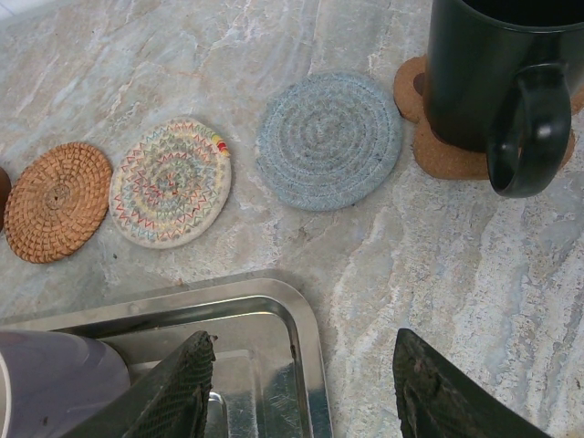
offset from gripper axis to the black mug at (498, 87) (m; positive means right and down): (0.087, -0.057)
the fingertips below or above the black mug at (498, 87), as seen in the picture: below
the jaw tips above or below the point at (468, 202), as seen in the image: below
